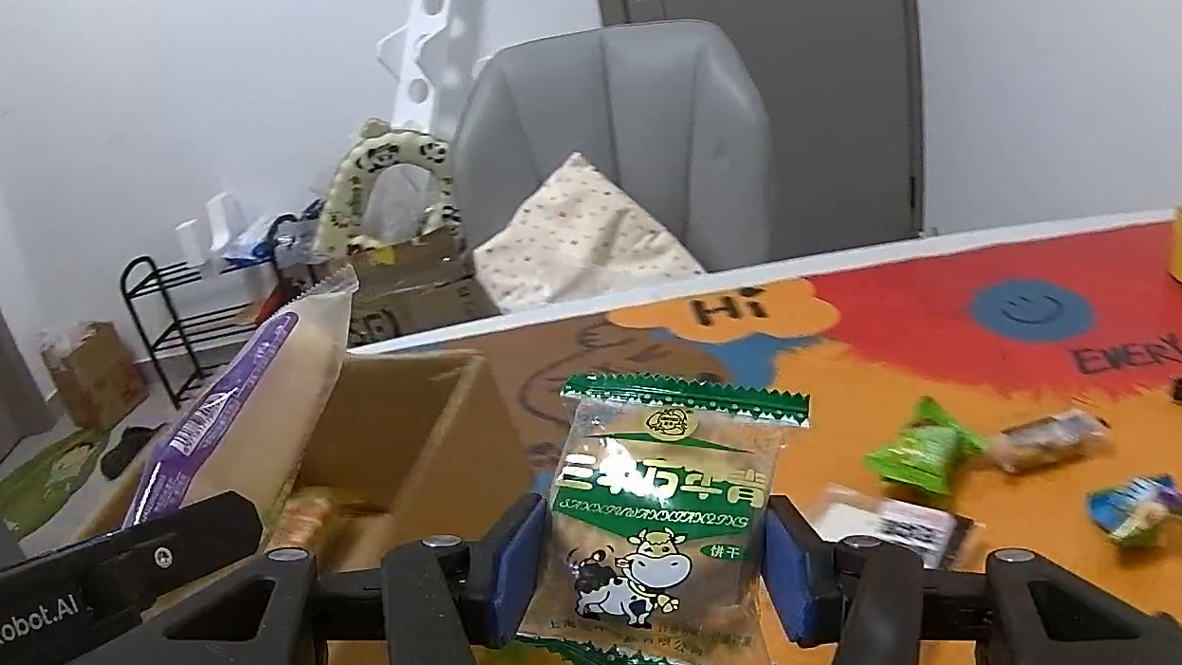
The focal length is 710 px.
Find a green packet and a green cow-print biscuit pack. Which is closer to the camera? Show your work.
Green packet: at (933, 444), depth ≈ 31.3 cm
Green cow-print biscuit pack: at (665, 470), depth ≈ 13.8 cm
Depths: 13.8 < 31.3
Closer: green cow-print biscuit pack
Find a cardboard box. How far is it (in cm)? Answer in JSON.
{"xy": [96, 376], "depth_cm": 188.2}
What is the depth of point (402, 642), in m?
0.069
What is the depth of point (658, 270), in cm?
101.5
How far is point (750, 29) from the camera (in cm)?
178.1
